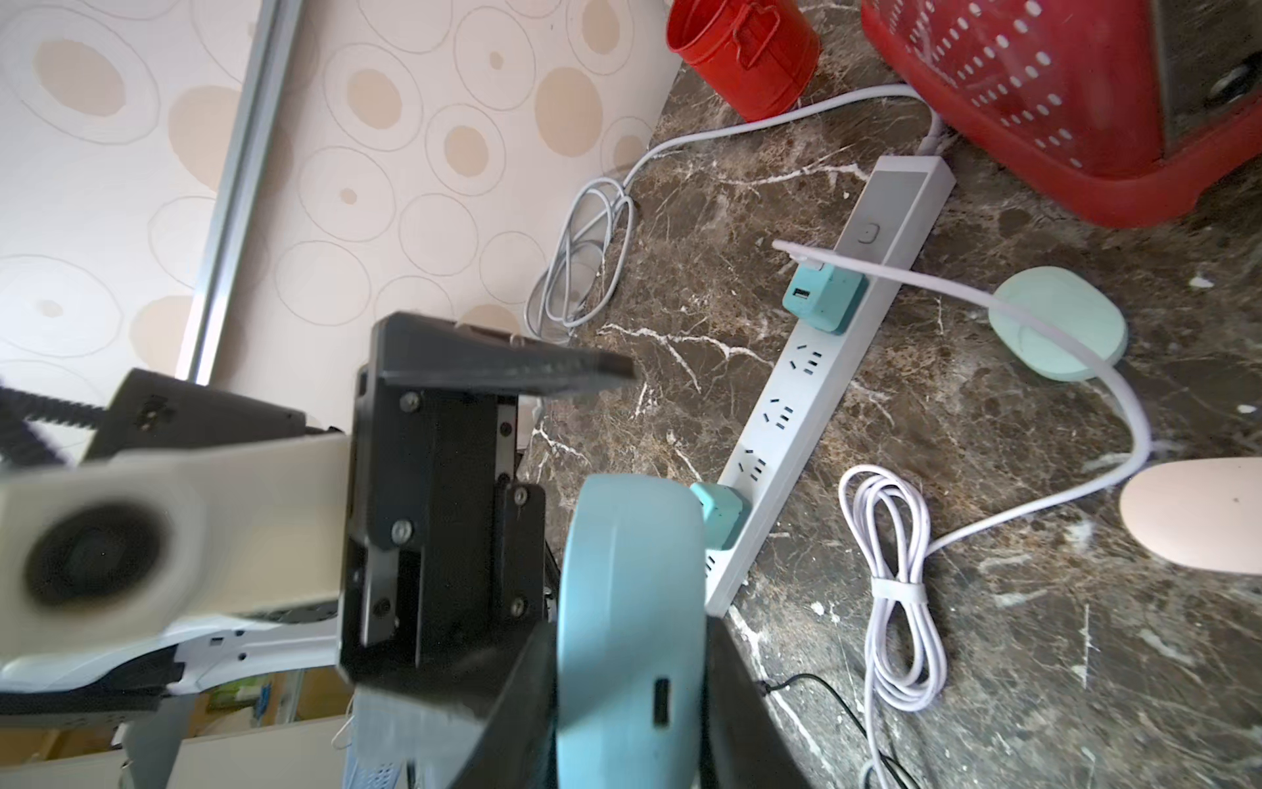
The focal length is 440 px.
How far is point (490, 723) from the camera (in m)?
0.066
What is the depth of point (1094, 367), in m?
0.209
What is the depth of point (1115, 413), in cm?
21.8
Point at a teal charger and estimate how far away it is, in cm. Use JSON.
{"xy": [825, 291], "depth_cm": 27.6}
